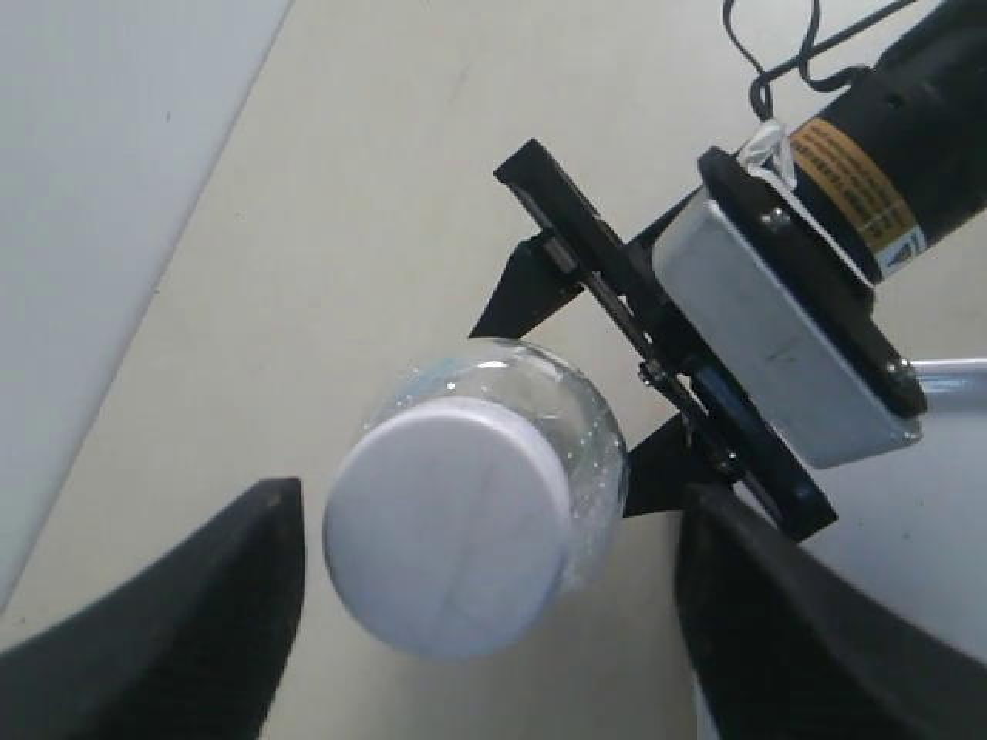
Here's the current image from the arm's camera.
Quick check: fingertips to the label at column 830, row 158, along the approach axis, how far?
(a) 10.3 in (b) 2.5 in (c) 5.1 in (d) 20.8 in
c
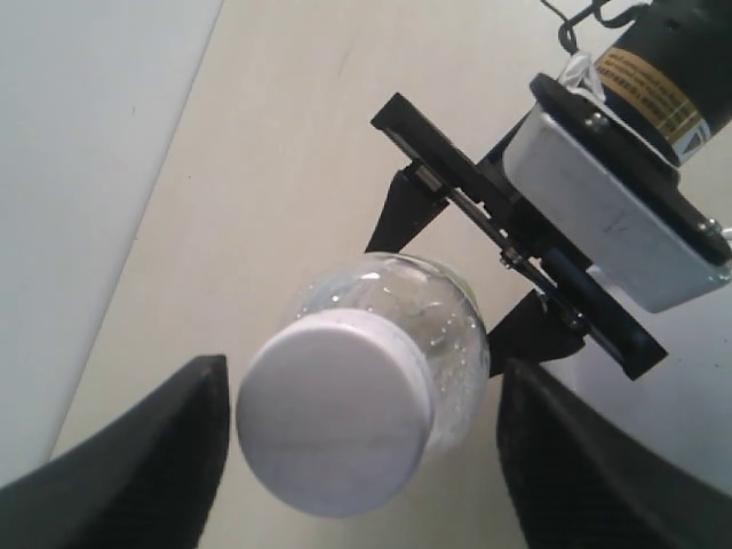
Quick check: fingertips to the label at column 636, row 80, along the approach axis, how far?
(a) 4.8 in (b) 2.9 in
a
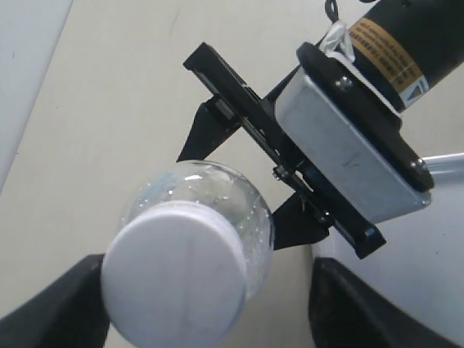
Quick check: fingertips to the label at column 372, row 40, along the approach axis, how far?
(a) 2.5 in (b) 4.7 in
b
